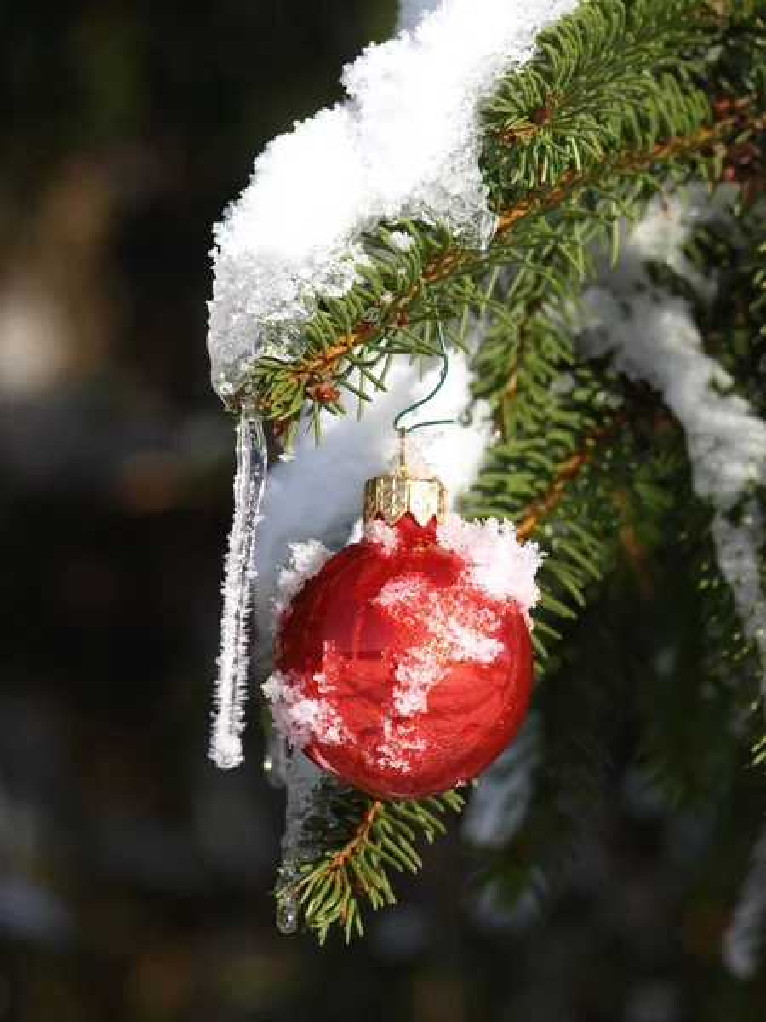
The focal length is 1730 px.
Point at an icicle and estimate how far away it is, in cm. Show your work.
Position in the image: (237, 593)
Edge pixels: (223, 767), (251, 413)
Apparent size = √((251 − 223)² + (767 − 413)²) = 355 px
Actual size ≈ 6.8 cm
Depth = focal length × actual size / apparent size = 1730 × 6.8 / 355 = 33.1 cm
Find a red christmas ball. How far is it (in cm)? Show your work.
Position in the image: (400, 663)
Edge pixels: (370, 792), (451, 516)
Apparent size = √((451 − 370)² + (792 − 516)²) = 288 px
Actual size ≈ 5.5 cm
Depth = focal length × actual size / apparent size = 1730 × 5.5 / 288 = 33.0 cm
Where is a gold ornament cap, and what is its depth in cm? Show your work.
Position in the image: (404, 494)
Edge pixels: (365, 493), (445, 496)
Apparent size = √((445 − 365)² + (496 − 493)²) = 80 px
Actual size ≈ 1.6 cm
Depth = focal length × actual size / apparent size = 1730 × 1.6 / 80 = 34.6 cm
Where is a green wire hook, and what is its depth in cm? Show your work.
Position in the image: (436, 389)
Edge pixels: (419, 428), (431, 287)
Apparent size = √((431 − 419)² + (428 − 287)²) = 142 px
Actual size ≈ 2.8 cm
Depth = focal length × actual size / apparent size = 1730 × 2.8 / 142 = 34.1 cm
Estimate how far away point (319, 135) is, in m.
0.330
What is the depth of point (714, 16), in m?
0.383
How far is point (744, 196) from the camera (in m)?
0.401
